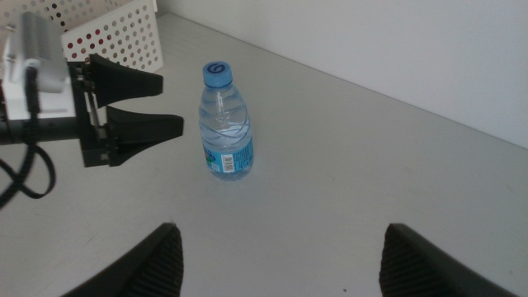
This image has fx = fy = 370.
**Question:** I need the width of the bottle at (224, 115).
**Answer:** About 5.8 cm, judging by the image.

